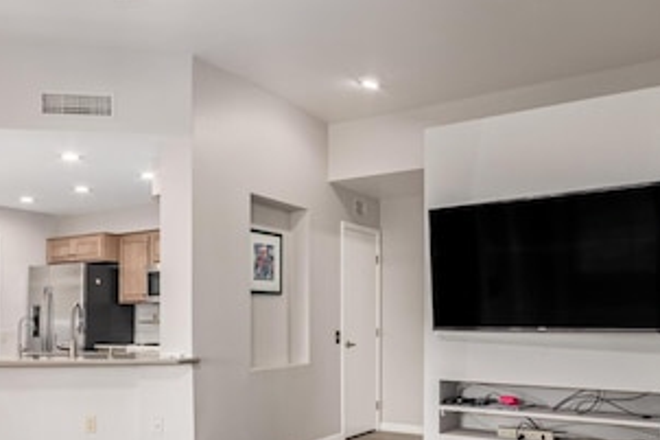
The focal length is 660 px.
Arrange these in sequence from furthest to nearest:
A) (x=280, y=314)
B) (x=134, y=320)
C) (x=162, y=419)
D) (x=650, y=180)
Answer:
(x=134, y=320), (x=280, y=314), (x=162, y=419), (x=650, y=180)

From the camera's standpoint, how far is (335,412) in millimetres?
6224

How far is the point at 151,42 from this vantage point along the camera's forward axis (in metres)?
4.49

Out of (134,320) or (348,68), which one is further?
(134,320)

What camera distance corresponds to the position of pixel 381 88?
5.58 m

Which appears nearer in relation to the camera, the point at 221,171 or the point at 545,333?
the point at 545,333

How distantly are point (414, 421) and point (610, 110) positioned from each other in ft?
14.3

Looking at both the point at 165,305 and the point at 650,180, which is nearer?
the point at 650,180

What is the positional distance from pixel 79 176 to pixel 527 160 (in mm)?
3884

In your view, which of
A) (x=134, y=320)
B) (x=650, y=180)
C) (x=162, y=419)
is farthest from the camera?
(x=134, y=320)

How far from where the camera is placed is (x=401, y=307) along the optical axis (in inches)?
286

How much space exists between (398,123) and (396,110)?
0.38 feet

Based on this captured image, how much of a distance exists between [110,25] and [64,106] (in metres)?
0.63

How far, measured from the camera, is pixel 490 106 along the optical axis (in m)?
5.88

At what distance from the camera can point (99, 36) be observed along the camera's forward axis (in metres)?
4.36

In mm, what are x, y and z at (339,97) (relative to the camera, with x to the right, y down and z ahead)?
(46, -989, 5753)

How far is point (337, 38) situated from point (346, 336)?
9.97ft

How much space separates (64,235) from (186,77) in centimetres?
428

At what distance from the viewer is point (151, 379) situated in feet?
14.5

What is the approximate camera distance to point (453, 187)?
383cm

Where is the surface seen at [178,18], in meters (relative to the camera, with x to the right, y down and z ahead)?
(-0.95, -1.22, 4.16)

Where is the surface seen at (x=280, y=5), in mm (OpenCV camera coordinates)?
(-316, -1241, 4100)

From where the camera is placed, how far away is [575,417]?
3.37m
